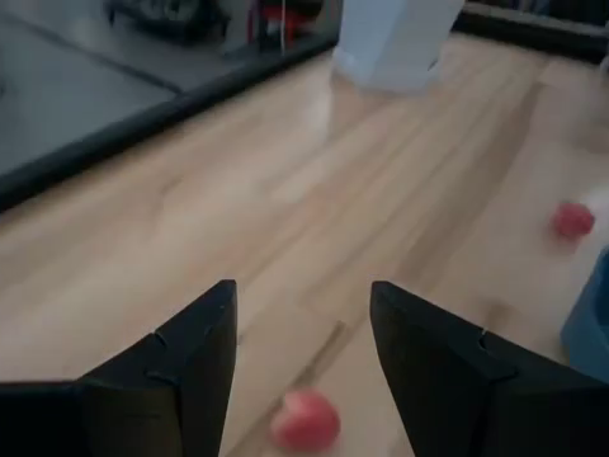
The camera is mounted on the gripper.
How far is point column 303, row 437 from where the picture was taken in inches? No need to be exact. 7
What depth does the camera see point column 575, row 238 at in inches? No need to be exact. 12
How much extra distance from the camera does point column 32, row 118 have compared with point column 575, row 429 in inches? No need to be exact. 79
